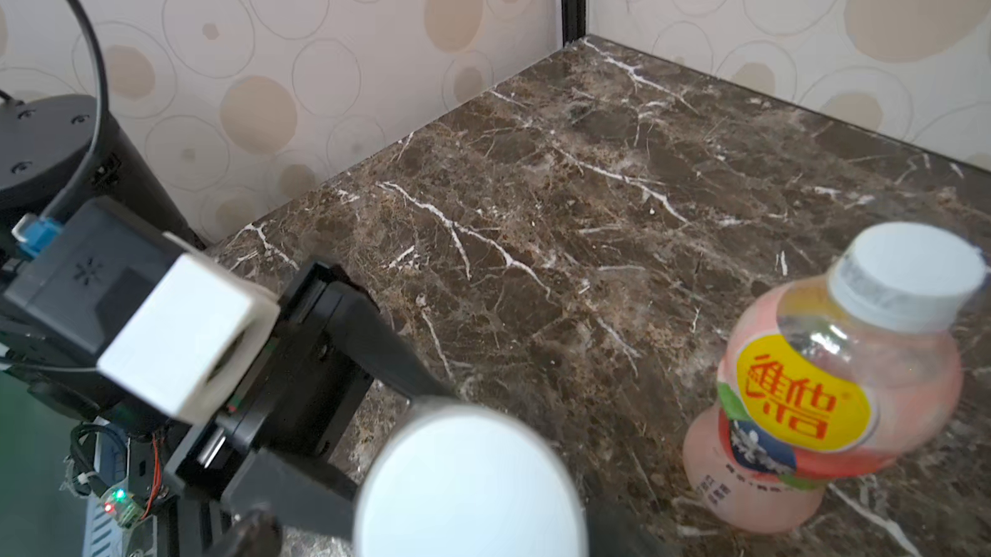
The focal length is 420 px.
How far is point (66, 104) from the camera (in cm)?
16.6
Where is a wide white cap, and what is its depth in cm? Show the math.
Pixel: (470, 525)
Opposite edges: (353, 532), (585, 532)
Span in the image = 585 - 353 = 232 px
Physical span ~ 3.7 cm
Distance = focal length * physical span / span in the image = 420 * 3.7 / 232 = 6.7 cm
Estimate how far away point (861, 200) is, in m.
0.384
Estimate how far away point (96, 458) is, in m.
0.422
